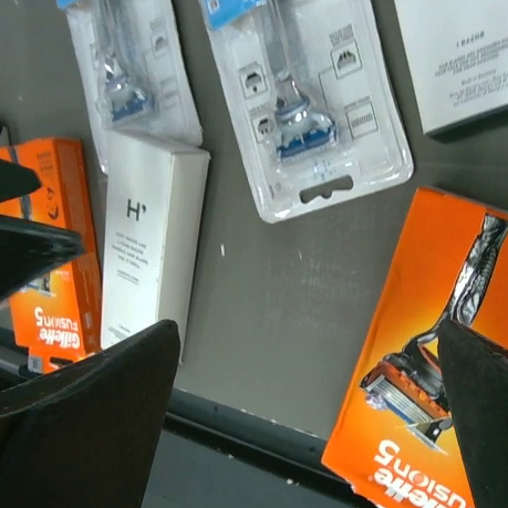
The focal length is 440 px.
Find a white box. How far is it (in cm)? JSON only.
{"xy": [157, 176], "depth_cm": 26.5}
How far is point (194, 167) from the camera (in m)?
0.276
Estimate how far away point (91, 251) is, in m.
0.359
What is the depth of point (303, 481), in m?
0.305
